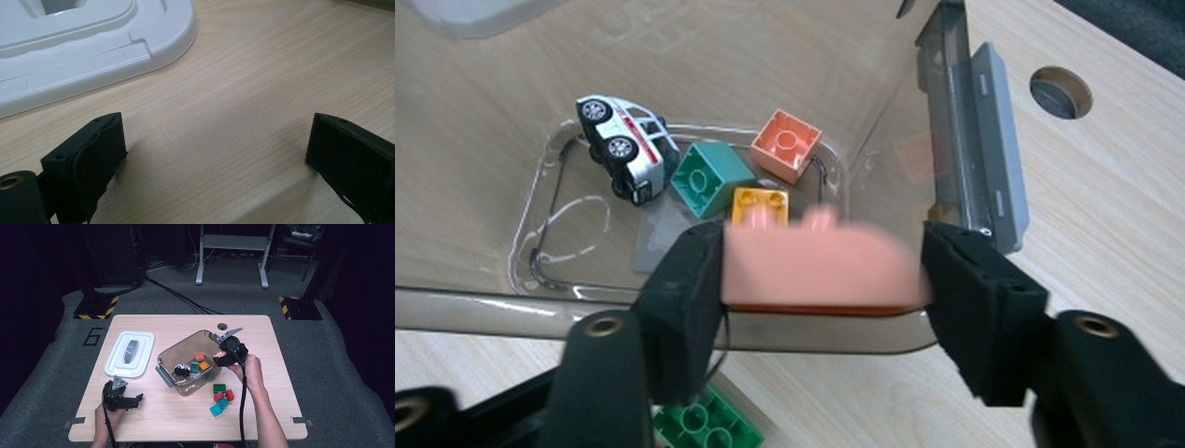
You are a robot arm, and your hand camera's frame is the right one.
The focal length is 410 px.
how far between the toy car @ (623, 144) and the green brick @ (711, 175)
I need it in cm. It comes to 4.9 cm.
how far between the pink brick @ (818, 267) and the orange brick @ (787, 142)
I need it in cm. It comes to 16.8 cm.
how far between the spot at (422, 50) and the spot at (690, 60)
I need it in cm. It comes to 18.4 cm.
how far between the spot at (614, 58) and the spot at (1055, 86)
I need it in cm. It comes to 34.2 cm.
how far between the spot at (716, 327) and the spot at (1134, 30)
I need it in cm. It comes to 167.7 cm.
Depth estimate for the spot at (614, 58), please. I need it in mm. The camera is 288 mm from the spot at (614, 58).
